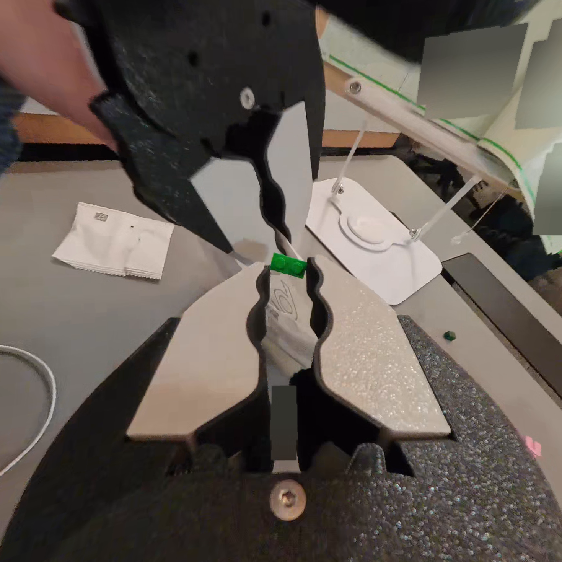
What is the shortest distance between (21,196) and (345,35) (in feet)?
1.179

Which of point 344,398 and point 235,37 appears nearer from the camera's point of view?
point 344,398

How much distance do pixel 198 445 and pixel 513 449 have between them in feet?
0.205

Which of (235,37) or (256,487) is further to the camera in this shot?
(235,37)

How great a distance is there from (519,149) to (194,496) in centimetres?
33.2

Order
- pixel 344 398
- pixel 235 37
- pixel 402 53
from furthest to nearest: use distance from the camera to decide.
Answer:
pixel 235 37 → pixel 344 398 → pixel 402 53

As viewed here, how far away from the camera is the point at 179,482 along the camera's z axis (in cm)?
5.2

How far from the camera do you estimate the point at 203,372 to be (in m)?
0.077

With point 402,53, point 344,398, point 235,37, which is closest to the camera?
point 402,53

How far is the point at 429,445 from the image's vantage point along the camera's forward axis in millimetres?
59

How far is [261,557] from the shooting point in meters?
0.043

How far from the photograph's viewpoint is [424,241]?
1.612 feet

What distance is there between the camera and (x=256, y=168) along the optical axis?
13.9cm

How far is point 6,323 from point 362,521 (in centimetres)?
29.5

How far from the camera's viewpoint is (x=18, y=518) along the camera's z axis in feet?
0.171

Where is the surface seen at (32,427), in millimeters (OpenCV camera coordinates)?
(-163, 97, 209)

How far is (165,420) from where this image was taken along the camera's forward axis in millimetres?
66

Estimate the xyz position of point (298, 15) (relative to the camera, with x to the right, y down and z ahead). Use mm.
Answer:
(7, -92, 108)

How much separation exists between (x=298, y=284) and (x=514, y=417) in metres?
0.348

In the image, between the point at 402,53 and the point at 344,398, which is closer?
the point at 402,53

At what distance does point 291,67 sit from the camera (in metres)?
0.117

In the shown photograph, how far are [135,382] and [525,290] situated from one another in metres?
0.607

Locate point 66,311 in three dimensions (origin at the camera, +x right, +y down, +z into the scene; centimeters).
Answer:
(-17.5, 2.6, 26.1)
